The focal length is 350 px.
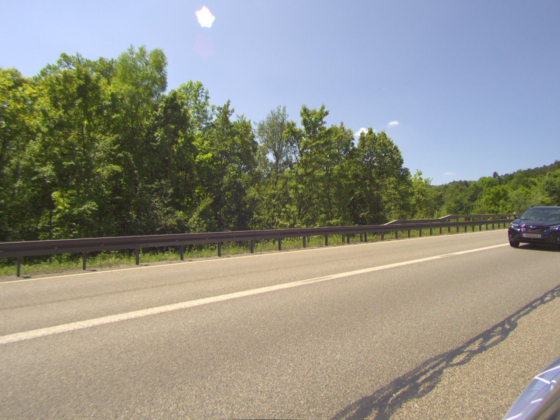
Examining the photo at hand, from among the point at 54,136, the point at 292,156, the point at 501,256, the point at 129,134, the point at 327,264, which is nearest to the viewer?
the point at 327,264

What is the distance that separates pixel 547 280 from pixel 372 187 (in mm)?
22567

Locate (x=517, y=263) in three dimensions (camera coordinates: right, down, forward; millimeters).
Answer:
(6467, 1398, 9730)

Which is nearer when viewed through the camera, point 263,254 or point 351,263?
point 351,263

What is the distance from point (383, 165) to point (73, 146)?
2328cm

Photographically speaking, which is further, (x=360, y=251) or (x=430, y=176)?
(x=430, y=176)

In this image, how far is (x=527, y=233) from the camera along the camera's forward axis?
13821mm

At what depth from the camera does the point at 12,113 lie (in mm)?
15029

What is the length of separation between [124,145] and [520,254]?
70.0ft

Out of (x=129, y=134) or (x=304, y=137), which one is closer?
(x=129, y=134)

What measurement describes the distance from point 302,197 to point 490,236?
11.6 meters

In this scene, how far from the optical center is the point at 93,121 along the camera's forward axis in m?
15.7

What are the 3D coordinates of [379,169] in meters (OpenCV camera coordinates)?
(8.68, -3.45, 30.80)

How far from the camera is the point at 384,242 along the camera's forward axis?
15.6 m

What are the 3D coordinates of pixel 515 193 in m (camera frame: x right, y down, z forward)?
(47.58, -3.31, 72.22)

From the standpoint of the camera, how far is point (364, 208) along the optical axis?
1274 inches

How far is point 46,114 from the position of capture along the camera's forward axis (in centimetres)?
1334

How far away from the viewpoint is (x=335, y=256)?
36.0ft

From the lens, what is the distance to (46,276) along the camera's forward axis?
25.0 ft

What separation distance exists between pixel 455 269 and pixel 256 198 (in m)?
18.4

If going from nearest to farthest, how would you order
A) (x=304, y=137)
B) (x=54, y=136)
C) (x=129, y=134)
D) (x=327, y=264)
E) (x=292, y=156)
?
(x=327, y=264) < (x=54, y=136) < (x=129, y=134) < (x=304, y=137) < (x=292, y=156)

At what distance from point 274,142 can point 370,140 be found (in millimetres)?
9117

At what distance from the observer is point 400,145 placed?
100ft
